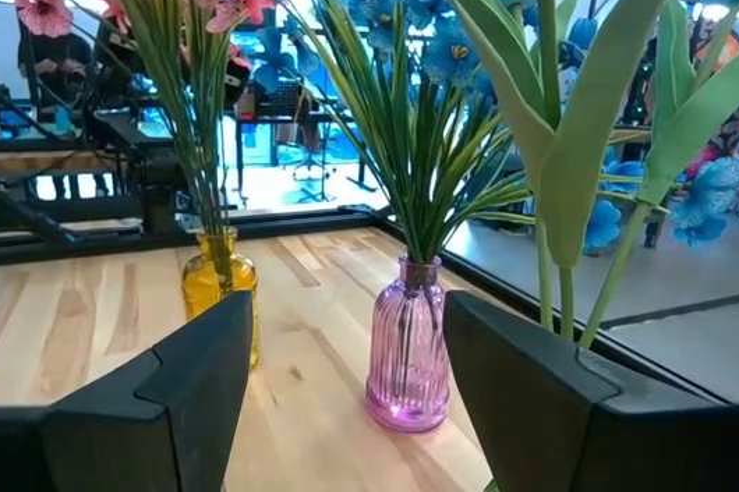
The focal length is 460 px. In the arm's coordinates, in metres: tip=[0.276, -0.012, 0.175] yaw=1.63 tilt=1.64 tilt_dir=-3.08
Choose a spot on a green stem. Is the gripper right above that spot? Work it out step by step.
Green stem: at (643, 208)
Spot straight below the gripper: below the picture
Error right in the picture ~ 0.132 m
Error up in the picture ~ 0.091 m
Picture right, in the arm's axes = (cos(yaw), sin(yaw)) = (cos(1.63), sin(1.63)) = (-0.059, 0.998)
Picture up, in the arm's axes = (-sin(yaw), cos(yaw)) = (-0.998, -0.059)
Move = error right * picture right + error up * picture up = 0.132 * (-0.059, 0.998) + 0.091 * (-0.998, -0.059) = (-0.099, 0.126) m
Target = tip + move = (0.276, -0.012) + (-0.099, 0.126) = (0.177, 0.114) m
Length of the move = sqrt((-0.099)**2 + 0.126**2) = 0.160 m
Lined up (within 0.02 m)? 0.160 >= 0.02, so no
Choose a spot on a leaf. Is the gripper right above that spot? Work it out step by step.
Leaf: at (683, 135)
Spot straight below the gripper: below the picture
Error right in the picture ~ 0.141 m
Error up in the picture ~ 0.091 m
Picture right, in the arm's axes = (cos(yaw), sin(yaw)) = (cos(1.63), sin(1.63)) = (-0.059, 0.998)
Picture up, in the arm's axes = (-sin(yaw), cos(yaw)) = (-0.998, -0.059)
Move = error right * picture right + error up * picture up = 0.141 * (-0.059, 0.998) + 0.091 * (-0.998, -0.059) = (-0.099, 0.135) m
Target = tip + move = (0.276, -0.012) + (-0.099, 0.135) = (0.177, 0.123) m
Length of the move = sqrt((-0.099)**2 + 0.135**2) = 0.167 m
Lined up (within 0.02 m)? 0.167 >= 0.02, so no
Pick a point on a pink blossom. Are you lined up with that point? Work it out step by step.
Pink blossom: at (45, 16)
Spot straight below the gripper: below the picture
Error right in the picture ~ -0.192 m
Error up in the picture ~ 0.229 m
Picture right, in the arm's axes = (cos(yaw), sin(yaw)) = (cos(1.63), sin(1.63)) = (-0.059, 0.998)
Picture up, in the arm's axes = (-sin(yaw), cos(yaw)) = (-0.998, -0.059)
Move = error right * picture right + error up * picture up = -0.192 * (-0.059, 0.998) + 0.229 * (-0.998, -0.059) = (-0.217, -0.205) m
Target = tip + move = (0.276, -0.012) + (-0.217, -0.205) = (0.059, -0.217) m
Length of the move = sqrt((-0.217)**2 + (-0.205)**2) = 0.299 m
Lined up (within 0.02 m)? 0.299 >= 0.02, so no
